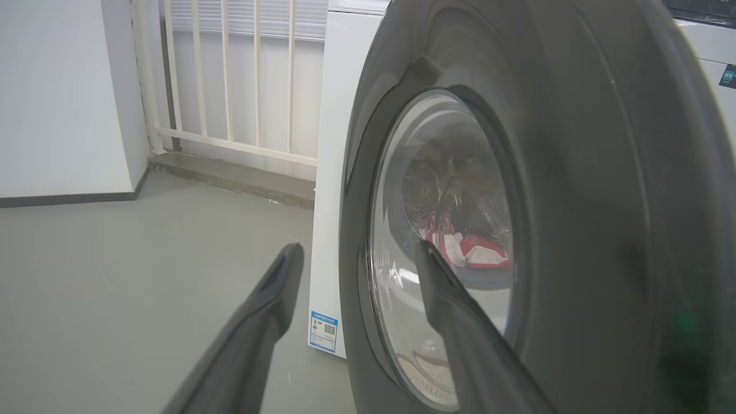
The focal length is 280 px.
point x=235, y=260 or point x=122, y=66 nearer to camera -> point x=235, y=260
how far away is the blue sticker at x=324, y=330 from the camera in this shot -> 64.6 centimetres
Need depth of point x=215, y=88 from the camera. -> 139.3 centimetres
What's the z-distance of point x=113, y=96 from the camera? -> 112.6 centimetres
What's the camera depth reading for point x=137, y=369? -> 59.5 centimetres
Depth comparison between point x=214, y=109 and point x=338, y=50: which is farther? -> point x=214, y=109
